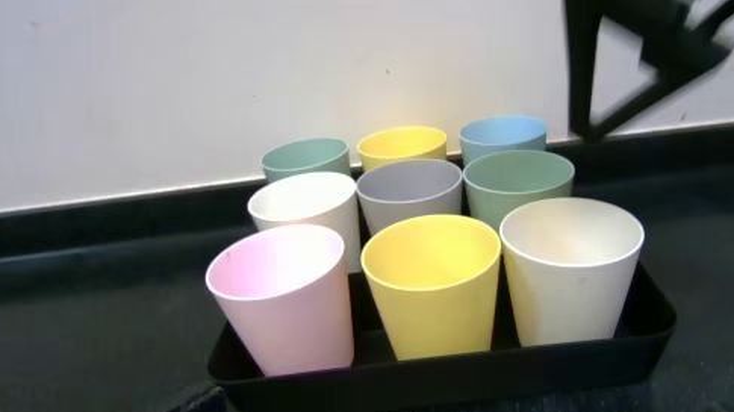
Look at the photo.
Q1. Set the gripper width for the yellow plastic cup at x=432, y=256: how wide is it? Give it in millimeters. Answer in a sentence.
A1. The width across the yellow plastic cup at x=432, y=256 works out to 64 mm.

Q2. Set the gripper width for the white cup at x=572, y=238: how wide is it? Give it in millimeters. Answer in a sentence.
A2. The width across the white cup at x=572, y=238 works out to 66 mm.

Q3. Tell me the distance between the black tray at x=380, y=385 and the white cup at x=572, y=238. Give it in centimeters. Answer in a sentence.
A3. The 3D distance between the black tray at x=380, y=385 and the white cup at x=572, y=238 comes to 14.1 cm.

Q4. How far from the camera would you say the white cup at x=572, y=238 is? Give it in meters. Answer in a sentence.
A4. The camera sees the white cup at x=572, y=238 at a depth of 0.292 m.

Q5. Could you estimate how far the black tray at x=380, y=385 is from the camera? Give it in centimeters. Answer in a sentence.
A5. The z-distance from the camera to the black tray at x=380, y=385 is 27.2 cm.

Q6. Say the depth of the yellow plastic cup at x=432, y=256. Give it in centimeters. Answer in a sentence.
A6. The estimated depth of the yellow plastic cup at x=432, y=256 from the camera is 29.9 cm.

